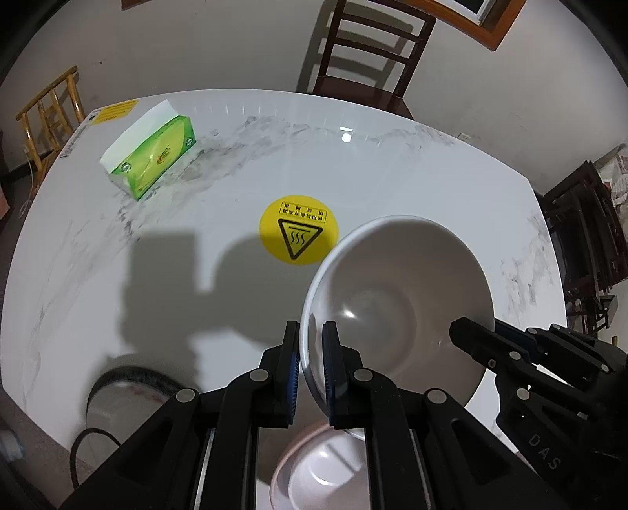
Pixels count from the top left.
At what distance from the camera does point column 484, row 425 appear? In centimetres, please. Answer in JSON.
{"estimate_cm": 24.0}
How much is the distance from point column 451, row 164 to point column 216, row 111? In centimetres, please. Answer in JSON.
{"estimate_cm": 47.3}
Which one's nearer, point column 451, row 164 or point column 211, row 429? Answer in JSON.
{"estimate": "point column 211, row 429"}
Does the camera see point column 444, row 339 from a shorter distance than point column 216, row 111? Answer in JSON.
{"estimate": true}
